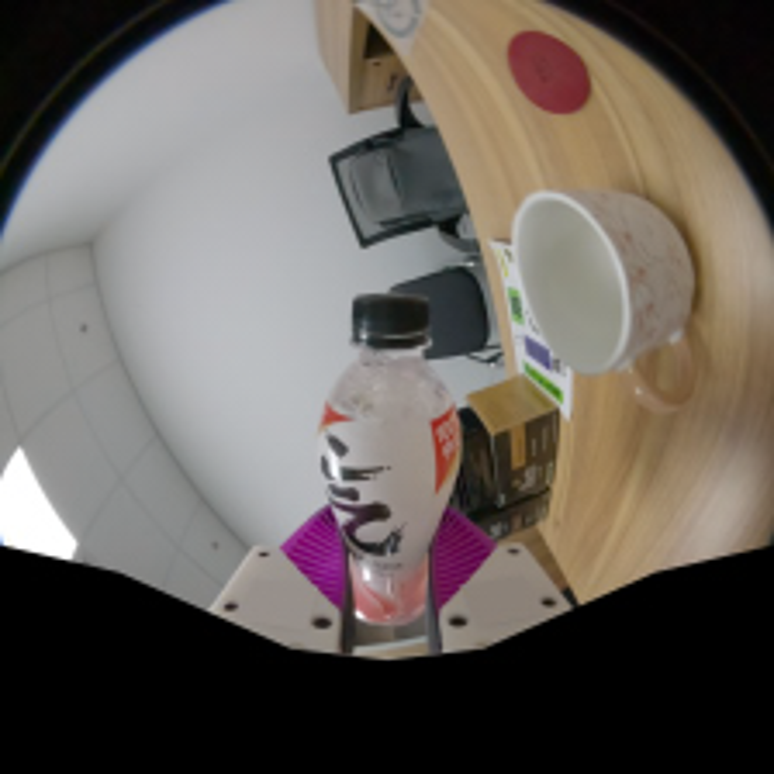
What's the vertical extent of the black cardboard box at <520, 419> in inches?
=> 3.7
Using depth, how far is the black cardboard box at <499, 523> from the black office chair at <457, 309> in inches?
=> 38.0
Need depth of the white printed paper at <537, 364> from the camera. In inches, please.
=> 13.9
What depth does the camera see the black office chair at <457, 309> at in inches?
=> 47.8
